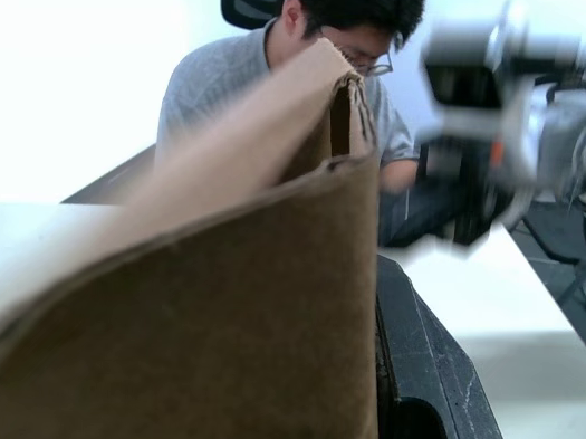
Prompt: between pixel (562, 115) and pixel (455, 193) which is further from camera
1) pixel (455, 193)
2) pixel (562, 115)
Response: 2) pixel (562, 115)

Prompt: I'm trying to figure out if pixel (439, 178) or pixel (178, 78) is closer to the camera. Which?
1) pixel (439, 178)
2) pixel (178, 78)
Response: 1) pixel (439, 178)

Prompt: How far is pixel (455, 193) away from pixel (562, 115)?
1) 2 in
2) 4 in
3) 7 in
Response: 2) 4 in

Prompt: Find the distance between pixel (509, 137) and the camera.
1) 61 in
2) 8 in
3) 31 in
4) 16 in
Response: 2) 8 in

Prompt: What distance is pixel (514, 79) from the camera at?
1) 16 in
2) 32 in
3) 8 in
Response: 3) 8 in

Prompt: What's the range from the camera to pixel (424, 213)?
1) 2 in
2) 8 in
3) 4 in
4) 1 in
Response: 2) 8 in

